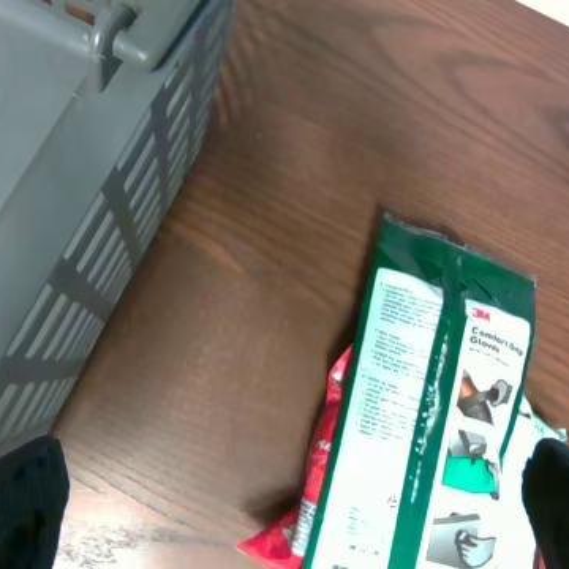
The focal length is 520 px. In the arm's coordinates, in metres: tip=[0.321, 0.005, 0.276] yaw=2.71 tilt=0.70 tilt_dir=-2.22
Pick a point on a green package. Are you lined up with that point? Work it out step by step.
Green package: pixel (408, 514)
Spot straight below the gripper: (218, 418)
Error right in the image ~ 0.122 m
Error up in the image ~ -0.058 m
Image right, in the arm's axes = (cos(yaw), sin(yaw)) = (cos(2.71), sin(2.71)) = (-0.908, 0.418)
Image up, in the arm's axes = (-sin(yaw), cos(yaw)) = (-0.418, -0.908)
Move = error right * image right + error up * image up = 0.122 * (-0.908, 0.418) + (-0.058) * (-0.418, -0.908) = (-0.087, 0.104) m
Goal = tip + move = (0.321, 0.005) + (-0.087, 0.104) = (0.234, 0.109) m
Distance to move = sqrt((-0.087)**2 + 0.104**2) = 0.136 m
Lined up (within 0.02 m)? 0.136 >= 0.02, so no
